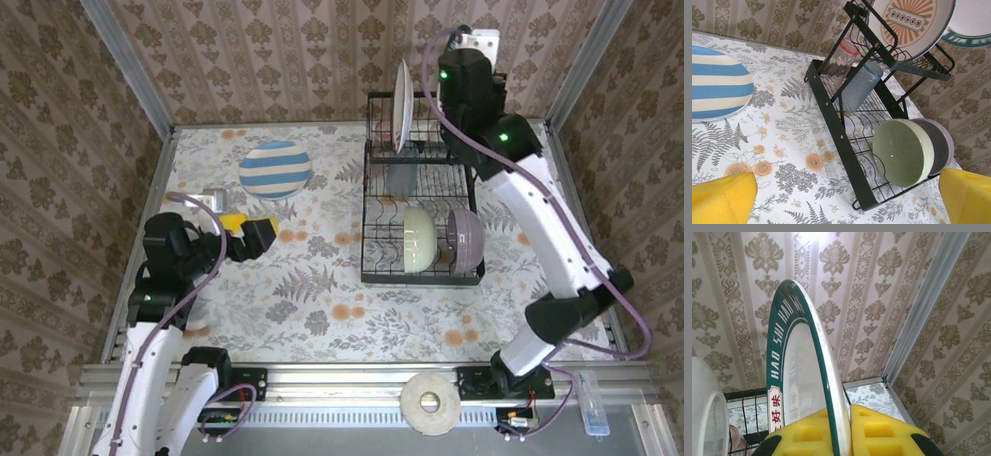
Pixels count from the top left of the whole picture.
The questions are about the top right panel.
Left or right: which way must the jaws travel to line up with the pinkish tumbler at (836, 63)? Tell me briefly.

Going by the photo, left.

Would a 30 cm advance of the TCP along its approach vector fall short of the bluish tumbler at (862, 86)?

Yes.

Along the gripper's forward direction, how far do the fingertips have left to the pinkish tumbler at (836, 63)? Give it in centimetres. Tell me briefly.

Still 41.1 cm.

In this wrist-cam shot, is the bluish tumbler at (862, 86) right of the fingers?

Yes.

